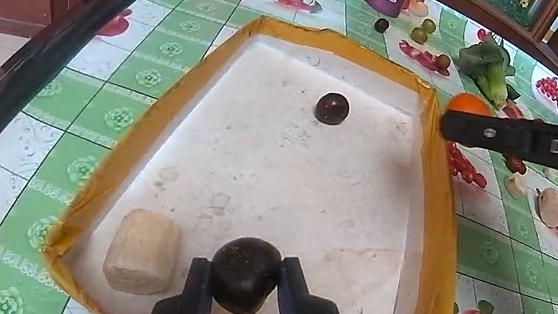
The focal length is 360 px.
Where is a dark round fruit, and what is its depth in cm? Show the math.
Pixel: (246, 265)
Opposite edges: (220, 304), (266, 241)
Size in the image = sqrt((266 - 220)^2 + (304 - 241)^2) = 78 px
Actual size: about 2.6 cm
Depth = focal length * actual size / size in the image = 360 * 2.6 / 78 = 12.0 cm
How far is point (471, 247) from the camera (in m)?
0.256
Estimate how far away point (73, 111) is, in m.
0.239
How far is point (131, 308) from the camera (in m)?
0.167
